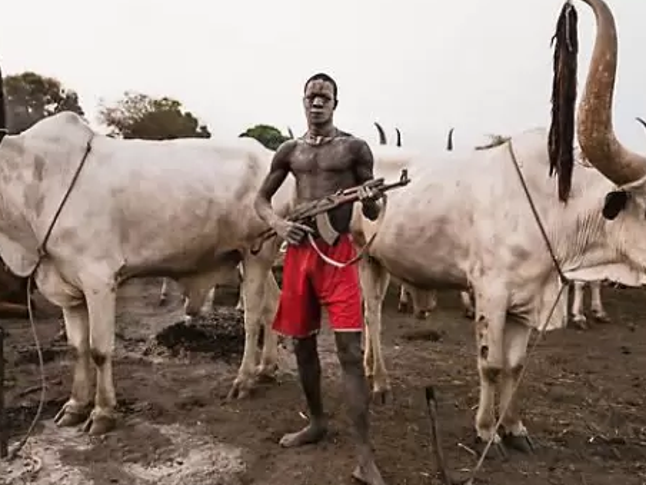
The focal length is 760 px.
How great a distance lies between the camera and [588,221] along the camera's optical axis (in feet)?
16.6

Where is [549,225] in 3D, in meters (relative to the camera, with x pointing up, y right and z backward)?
(0.11, 1.50, -5.07)

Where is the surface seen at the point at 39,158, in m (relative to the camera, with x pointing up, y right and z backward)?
(0.62, -2.10, -5.59)

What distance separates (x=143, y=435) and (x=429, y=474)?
2.06 metres

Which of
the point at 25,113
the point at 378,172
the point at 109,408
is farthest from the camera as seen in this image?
the point at 25,113

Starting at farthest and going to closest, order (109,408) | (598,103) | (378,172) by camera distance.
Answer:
1. (378,172)
2. (109,408)
3. (598,103)

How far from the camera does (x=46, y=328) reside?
966 centimetres

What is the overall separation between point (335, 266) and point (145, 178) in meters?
2.03

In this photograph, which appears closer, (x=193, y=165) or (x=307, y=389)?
(x=307, y=389)

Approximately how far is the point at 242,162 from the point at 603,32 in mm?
2974

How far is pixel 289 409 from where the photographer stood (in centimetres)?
600

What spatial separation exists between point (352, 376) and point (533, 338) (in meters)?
5.50

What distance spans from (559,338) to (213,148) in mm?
5423

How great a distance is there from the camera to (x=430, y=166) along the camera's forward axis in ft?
19.4

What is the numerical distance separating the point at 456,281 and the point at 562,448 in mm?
1373

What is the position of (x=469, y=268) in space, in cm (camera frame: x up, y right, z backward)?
(-18, 101, -528)

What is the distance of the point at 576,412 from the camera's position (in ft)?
20.8

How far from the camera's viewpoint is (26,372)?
7.31m

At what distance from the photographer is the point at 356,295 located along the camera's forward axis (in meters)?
4.47

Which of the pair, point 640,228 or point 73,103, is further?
point 73,103

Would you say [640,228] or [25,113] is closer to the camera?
[640,228]

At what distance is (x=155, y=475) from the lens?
4716mm

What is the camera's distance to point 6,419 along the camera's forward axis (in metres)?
5.78
